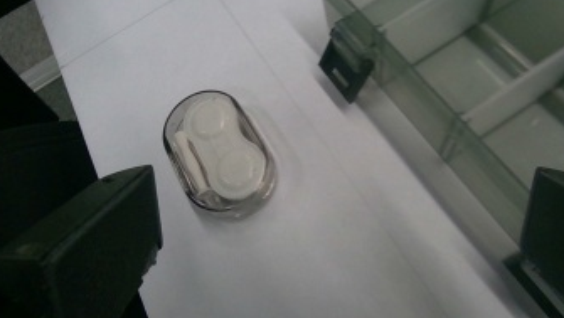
1. From the camera's point of view, which is nearer: the white insert at (221, 160) or point (290, 76)?
Going with the white insert at (221, 160).
2. Can you tell me whether point (383, 153) or point (263, 41) is closer to the camera?
Point (383, 153) sits closer.
3. Estimate the camera's range to point (177, 36). In m, please.
I'd estimate 0.223 m.
4. How far from the camera would you say point (352, 216) is? In m, please.
0.160 m or so.
5. What's the straight distance from the white insert at (221, 160) over to point (177, 36)? In m, please.
Just about 0.100 m.
6. Tell me the distance from the camera to point (88, 4). In m, please.
Maybe 0.251 m.
7. Less than 0.084 m between the lens and point (453, 120)? Answer yes or no.
No
8. Kindly provide the distance between point (383, 153) and point (263, 41). In m, please.
0.095 m or so.
